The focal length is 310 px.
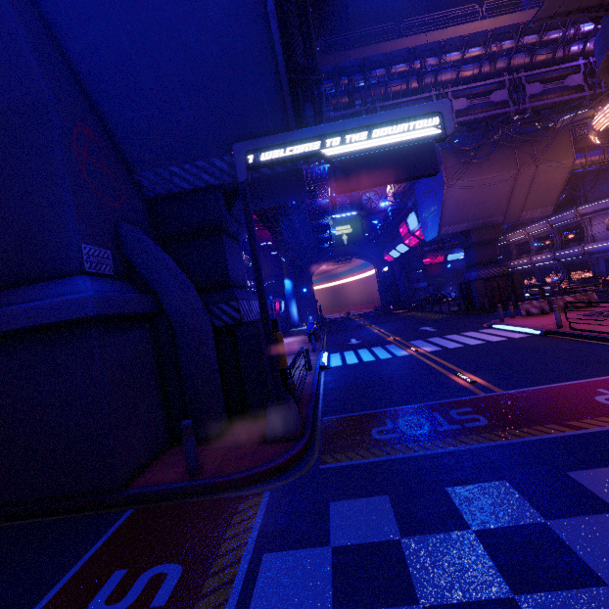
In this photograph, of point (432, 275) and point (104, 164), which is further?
point (432, 275)

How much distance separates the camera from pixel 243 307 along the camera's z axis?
10344 millimetres

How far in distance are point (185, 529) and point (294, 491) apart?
1.81 meters

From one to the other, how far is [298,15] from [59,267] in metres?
9.16

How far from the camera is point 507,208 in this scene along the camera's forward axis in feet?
88.6

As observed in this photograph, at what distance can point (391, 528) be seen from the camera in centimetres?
429

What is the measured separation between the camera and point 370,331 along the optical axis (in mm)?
28140

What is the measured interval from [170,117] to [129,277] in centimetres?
445

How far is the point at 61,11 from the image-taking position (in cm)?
686

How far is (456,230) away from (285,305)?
32536 mm

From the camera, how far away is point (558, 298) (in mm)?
19530

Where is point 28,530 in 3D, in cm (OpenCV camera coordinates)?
(-503, 412, 580)

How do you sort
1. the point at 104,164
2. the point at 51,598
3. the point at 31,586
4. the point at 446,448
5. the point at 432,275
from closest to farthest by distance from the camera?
the point at 51,598, the point at 31,586, the point at 446,448, the point at 104,164, the point at 432,275

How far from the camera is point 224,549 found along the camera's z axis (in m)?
4.44

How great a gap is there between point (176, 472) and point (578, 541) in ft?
21.7

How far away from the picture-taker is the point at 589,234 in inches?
1442

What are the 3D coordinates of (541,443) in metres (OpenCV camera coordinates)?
(4.33, 2.53, 5.71)

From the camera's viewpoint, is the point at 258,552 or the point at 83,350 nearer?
the point at 258,552

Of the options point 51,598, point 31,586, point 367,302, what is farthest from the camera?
point 367,302

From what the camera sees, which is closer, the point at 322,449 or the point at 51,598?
the point at 51,598

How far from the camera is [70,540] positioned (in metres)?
5.26

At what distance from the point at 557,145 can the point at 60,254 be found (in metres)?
32.9

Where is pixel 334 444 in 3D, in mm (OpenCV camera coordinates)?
(680, 3159, 7119)
